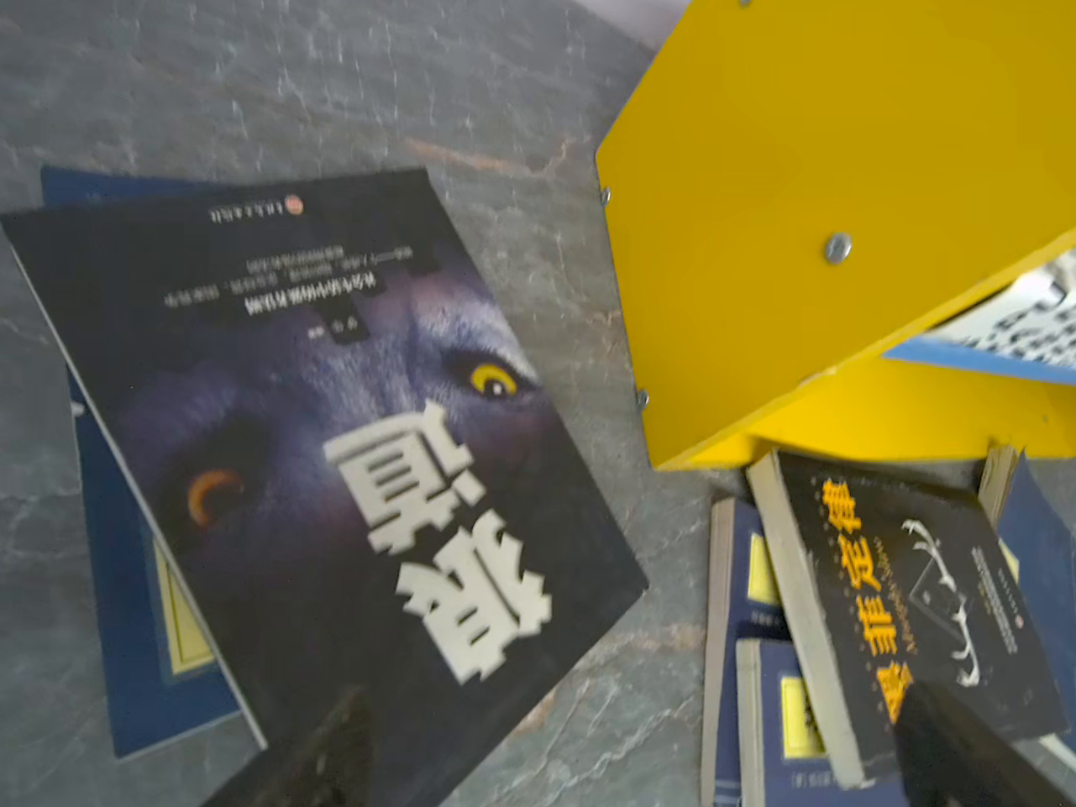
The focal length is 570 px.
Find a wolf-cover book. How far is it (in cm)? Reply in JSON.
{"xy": [331, 426], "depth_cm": 20.1}
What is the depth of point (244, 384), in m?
0.190
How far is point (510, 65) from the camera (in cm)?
36.4
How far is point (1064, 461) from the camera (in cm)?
57.4
